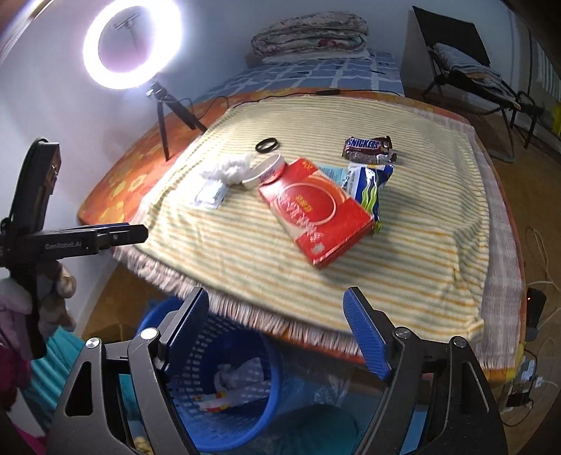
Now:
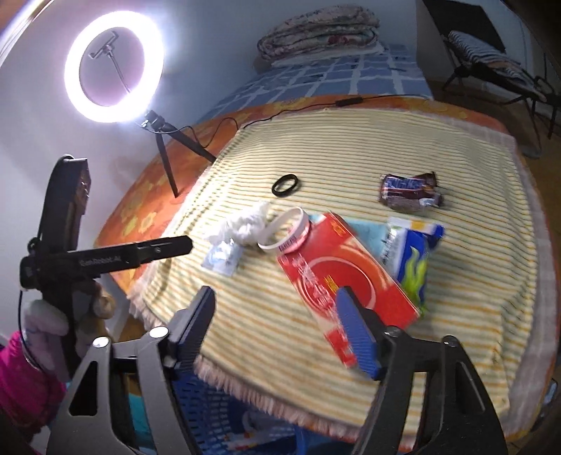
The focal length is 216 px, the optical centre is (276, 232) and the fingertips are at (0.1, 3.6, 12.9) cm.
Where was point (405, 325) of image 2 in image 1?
[362, 228]
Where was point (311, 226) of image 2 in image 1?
[286, 166]
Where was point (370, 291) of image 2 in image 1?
[332, 204]
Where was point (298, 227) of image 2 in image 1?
[276, 163]
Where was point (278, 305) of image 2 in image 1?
[256, 225]
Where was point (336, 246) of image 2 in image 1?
[305, 176]
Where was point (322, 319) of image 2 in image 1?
[292, 227]
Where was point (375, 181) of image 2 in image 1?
[341, 144]
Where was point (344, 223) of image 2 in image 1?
[312, 163]
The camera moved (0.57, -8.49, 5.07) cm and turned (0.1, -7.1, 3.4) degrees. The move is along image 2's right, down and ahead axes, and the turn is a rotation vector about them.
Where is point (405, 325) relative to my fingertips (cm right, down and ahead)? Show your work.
Same point in image 1: (362, 228)
Lens distortion: too large to triangulate
Depth ≈ 13.8 cm
Right of the camera ≈ 10.3 cm
Down from the camera ≈ 7.5 cm
From the fingertips = (right, down, depth) − fingertips = (10.3, 7.5, 13.8) − (0.1, 3.6, 12.9) = (10.2, 3.9, 0.9) cm
Is that point where the fingertips would close? no
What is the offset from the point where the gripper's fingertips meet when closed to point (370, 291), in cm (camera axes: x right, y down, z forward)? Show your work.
Same point in image 1: (332, 204)
Lens distortion: too large to triangulate
Depth ≈ 16.6 cm
Right of the camera ≈ 8.0 cm
Down from the camera ≈ 5.0 cm
From the fingertips = (right, down, depth) − fingertips = (8.0, 5.0, 16.6) − (0.1, 3.6, 12.9) = (7.9, 1.4, 3.7) cm
Is that point where the fingertips would close? no
